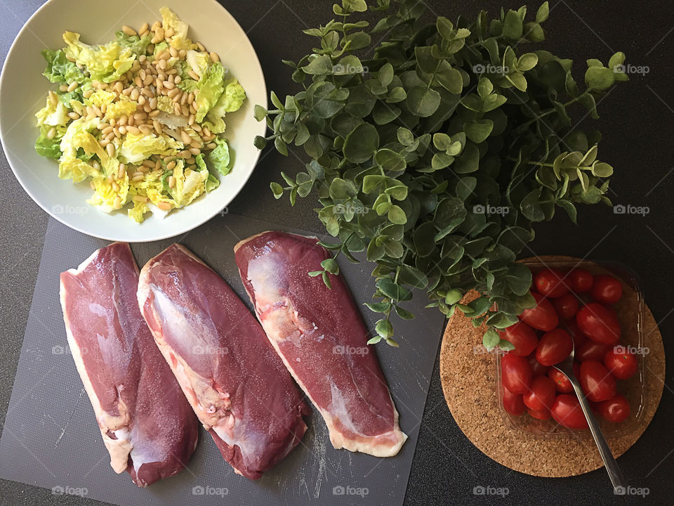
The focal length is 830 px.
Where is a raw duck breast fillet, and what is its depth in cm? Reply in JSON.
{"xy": [126, 369], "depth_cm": 71.9}
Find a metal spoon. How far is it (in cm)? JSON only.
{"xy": [593, 424], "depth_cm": 63.8}
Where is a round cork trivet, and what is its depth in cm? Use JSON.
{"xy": [516, 441], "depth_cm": 68.5}
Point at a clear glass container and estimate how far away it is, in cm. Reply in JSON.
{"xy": [628, 339], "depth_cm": 67.5}
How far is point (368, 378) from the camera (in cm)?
70.8
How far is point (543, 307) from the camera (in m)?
0.644
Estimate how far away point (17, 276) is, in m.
0.731
